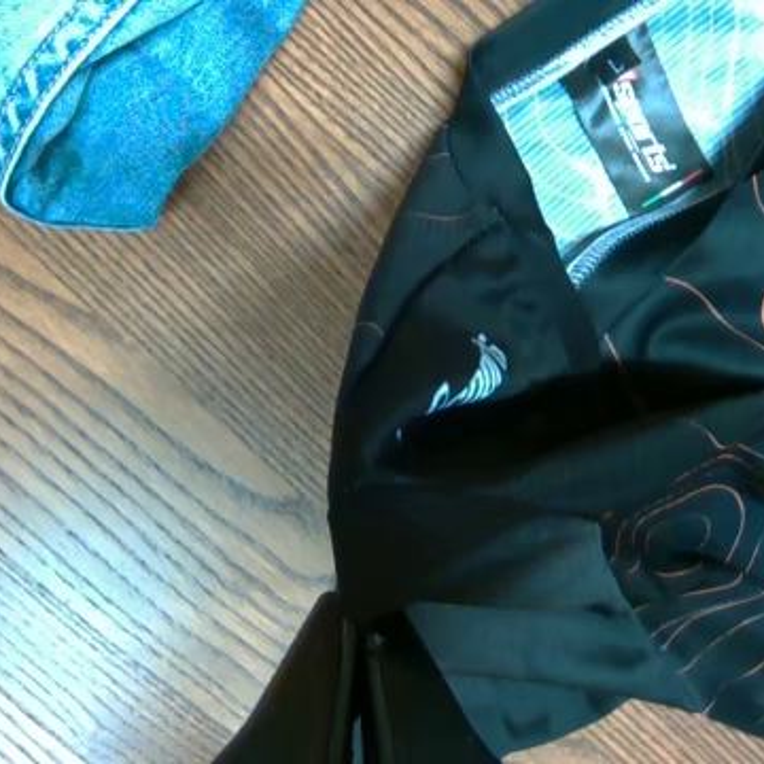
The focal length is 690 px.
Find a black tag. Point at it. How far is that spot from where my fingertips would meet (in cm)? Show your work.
Where the fingertips would meet: at (356, 627), depth ≈ 9.5 cm
Black tag: at (627, 107), depth ≈ 21.8 cm
Ahead = object depth − fingertip depth = 21.8 − 9.5 = 12.3 cm
Right of the fingertips ≈ 8.5 cm
Down from the fingertips ≈ -12.2 cm
Straight-line distance = √(ahead² + right² + down²) = √(12.3² + 8.5² + (-12.2)²) = 19.3 cm
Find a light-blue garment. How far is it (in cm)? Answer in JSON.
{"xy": [94, 85], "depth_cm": 19.4}
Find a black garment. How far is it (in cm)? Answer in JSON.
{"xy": [688, 463], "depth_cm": 23.0}
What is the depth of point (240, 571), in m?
0.231
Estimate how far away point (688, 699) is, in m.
0.239
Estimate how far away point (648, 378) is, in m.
0.229
